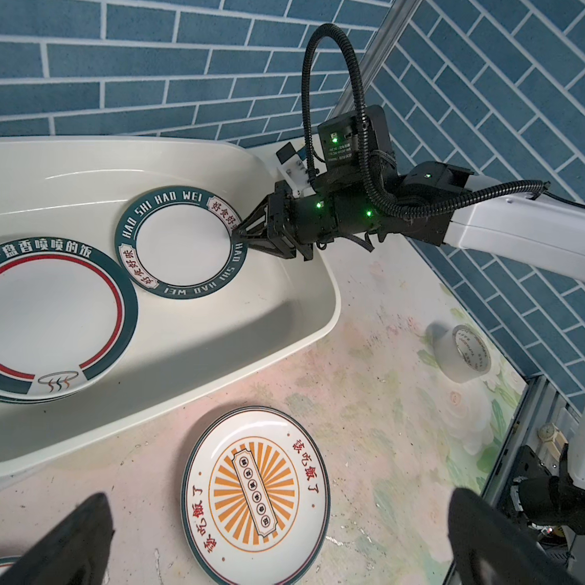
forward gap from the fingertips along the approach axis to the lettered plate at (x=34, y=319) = 10.5 inches
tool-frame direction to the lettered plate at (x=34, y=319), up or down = down
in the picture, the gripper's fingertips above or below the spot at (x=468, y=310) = below
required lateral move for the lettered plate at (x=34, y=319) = left
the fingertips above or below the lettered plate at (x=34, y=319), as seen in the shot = below
